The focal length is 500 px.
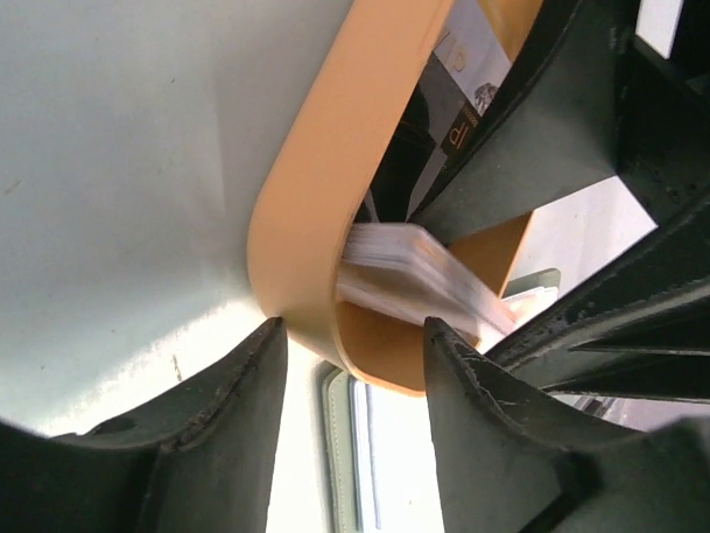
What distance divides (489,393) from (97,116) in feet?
0.34

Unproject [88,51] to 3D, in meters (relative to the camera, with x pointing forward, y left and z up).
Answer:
(0.111, 0.059, 0.048)

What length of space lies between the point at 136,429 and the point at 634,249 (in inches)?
4.04

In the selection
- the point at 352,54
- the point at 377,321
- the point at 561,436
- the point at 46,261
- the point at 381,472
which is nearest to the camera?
the point at 561,436

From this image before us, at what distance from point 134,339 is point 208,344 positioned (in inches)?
0.95

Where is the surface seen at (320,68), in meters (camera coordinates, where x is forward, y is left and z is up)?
(0.159, 0.011, 0.063)

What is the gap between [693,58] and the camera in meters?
0.14

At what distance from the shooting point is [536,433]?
0.219ft

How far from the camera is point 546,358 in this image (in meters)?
0.13

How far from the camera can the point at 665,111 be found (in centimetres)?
14.1

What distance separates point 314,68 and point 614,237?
0.40 m

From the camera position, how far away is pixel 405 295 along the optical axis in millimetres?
150

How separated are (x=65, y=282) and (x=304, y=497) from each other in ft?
0.46

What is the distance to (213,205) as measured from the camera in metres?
0.14

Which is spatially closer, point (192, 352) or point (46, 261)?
point (46, 261)

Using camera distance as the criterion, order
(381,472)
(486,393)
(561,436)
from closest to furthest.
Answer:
1. (561,436)
2. (486,393)
3. (381,472)

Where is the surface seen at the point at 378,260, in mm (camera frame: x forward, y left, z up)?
(131, -6, 2)

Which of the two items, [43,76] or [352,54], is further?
[352,54]

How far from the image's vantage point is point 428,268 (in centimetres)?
13.2

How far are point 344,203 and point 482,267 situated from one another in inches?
3.87

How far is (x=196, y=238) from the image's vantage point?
0.14m

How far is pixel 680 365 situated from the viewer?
0.14 metres

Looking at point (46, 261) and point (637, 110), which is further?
point (637, 110)
